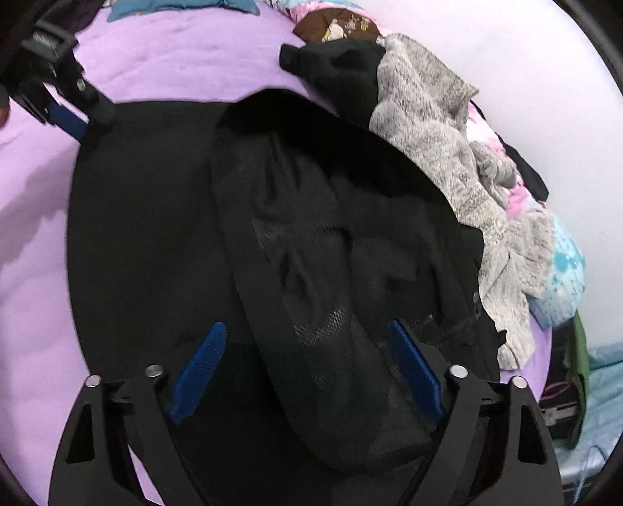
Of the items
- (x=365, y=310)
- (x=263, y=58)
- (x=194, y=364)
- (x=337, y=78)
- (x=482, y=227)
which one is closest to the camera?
(x=194, y=364)

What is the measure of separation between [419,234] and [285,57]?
0.480 m

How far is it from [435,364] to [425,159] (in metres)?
0.267

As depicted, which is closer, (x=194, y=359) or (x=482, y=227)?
(x=194, y=359)

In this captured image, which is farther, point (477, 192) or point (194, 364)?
point (477, 192)

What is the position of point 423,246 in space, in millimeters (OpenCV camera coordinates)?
(112, -13, 212)

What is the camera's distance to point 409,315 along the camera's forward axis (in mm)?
205

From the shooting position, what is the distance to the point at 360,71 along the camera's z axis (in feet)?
0.950

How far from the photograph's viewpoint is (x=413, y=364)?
0.261 ft

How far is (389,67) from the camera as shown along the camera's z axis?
0.819 feet

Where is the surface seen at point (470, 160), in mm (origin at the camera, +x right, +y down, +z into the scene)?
(256, -156, 289)

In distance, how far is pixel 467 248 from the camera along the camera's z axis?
205 mm

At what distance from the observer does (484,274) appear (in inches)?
9.88

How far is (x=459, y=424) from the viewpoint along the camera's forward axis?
4.3 cm

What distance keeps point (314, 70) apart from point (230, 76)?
0.508ft

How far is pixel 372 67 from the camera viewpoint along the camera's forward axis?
0.939 ft

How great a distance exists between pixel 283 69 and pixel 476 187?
1.467ft

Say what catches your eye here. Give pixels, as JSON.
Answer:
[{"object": "green-topped dark case", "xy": [572, 373]}, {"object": "blue cushion", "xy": [182, 4]}, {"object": "black garment", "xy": [163, 241]}]
